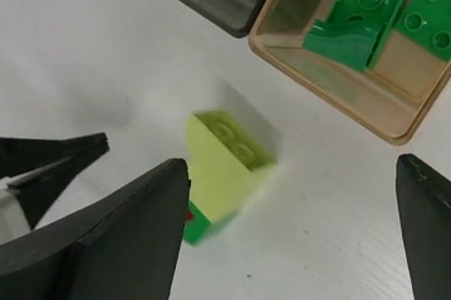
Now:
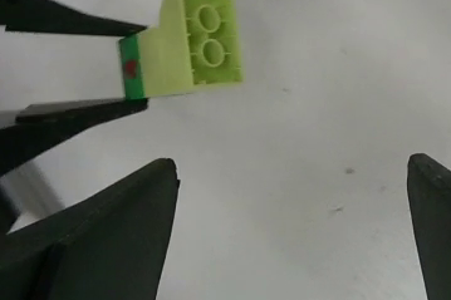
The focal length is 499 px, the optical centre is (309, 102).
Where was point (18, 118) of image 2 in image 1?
moved
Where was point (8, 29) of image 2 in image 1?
moved
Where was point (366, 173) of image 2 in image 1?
out of view
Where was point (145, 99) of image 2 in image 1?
moved
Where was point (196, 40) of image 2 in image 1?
moved
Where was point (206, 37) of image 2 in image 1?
moved
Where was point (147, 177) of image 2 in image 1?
on the gripper
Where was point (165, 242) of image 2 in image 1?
on the gripper
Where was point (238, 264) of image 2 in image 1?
out of view
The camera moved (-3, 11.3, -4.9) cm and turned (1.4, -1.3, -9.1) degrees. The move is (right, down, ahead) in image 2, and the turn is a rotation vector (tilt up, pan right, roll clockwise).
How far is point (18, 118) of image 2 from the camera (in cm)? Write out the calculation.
Same point in image 1: it moved, so can't triangulate
Depth by eye ~ 20.5 cm
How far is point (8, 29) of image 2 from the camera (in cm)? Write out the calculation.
Same point in image 1: it moved, so can't triangulate
Depth by eye ~ 18.8 cm
